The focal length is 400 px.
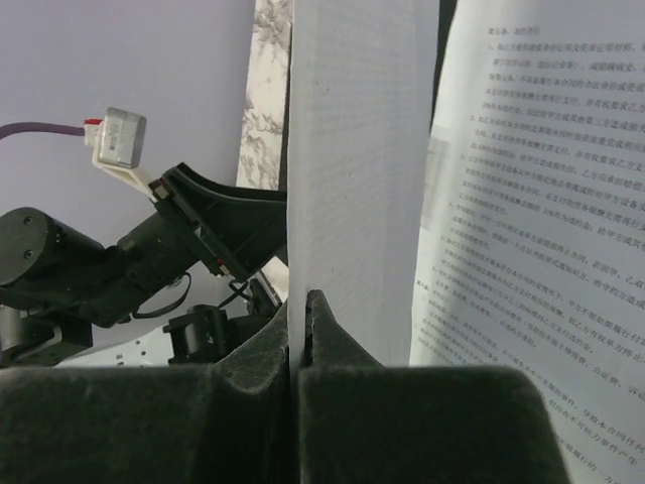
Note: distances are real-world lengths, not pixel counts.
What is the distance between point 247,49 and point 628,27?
57.9cm

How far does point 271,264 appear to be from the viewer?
600 millimetres

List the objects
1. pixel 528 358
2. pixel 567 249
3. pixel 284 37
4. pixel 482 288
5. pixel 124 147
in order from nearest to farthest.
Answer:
pixel 567 249 < pixel 528 358 < pixel 482 288 < pixel 124 147 < pixel 284 37

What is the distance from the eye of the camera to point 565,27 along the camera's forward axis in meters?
0.21

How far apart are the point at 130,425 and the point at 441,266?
0.961 ft

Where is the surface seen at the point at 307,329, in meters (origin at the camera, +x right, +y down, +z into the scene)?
(-0.005, 0.021, 0.101)

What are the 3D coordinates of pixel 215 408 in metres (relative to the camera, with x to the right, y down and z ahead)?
(-0.011, 0.016, 0.038)

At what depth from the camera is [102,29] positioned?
550 mm

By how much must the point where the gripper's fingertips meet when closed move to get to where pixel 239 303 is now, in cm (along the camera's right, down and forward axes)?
(-14.6, 8.2, 54.5)

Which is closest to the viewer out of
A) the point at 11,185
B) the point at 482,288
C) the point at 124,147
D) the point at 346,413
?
the point at 346,413

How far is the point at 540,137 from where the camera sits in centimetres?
23.0

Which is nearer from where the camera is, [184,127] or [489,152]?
[489,152]

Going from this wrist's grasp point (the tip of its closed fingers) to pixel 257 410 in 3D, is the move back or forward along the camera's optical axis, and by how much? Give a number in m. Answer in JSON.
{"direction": "back", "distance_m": 0.103}

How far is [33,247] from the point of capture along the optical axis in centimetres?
25.9

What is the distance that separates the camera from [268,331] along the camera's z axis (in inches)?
3.91

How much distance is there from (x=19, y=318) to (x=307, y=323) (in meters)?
0.33

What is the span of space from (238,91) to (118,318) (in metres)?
0.47

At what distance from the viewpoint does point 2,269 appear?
0.26m

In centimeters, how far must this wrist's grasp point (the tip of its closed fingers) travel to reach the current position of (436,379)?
11.7

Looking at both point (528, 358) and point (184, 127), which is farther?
point (184, 127)

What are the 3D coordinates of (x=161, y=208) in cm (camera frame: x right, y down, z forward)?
(-12.7, -2.8, 30.6)

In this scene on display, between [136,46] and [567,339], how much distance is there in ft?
2.13

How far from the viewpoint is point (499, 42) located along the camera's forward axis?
247 mm

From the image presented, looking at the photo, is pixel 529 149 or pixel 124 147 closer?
pixel 529 149

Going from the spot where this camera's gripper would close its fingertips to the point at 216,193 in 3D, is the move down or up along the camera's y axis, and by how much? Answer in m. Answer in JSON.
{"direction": "up", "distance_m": 0.058}

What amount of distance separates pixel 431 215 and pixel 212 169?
1.734 ft

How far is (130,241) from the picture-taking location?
0.33 meters
